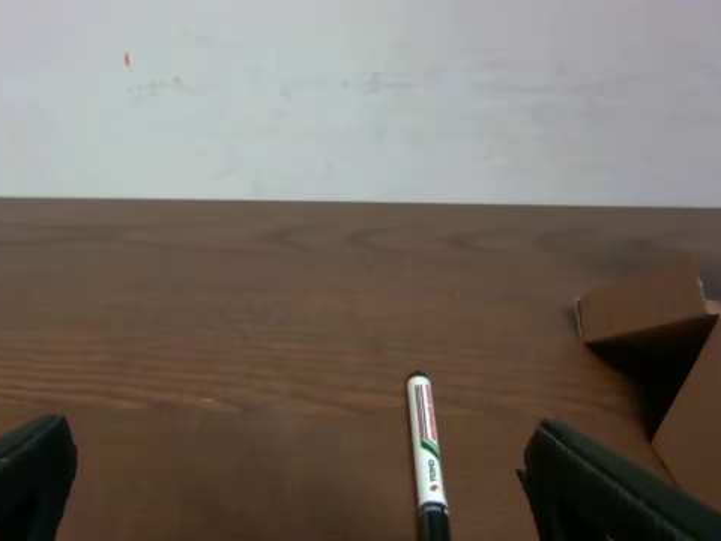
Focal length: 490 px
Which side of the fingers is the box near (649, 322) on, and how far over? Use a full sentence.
With respect to the gripper tips, the lateral displacement of the box near (649, 322) is 8.7 in right.
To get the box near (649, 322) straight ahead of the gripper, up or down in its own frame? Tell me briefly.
The gripper should go down.
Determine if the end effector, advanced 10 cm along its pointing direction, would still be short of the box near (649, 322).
Yes
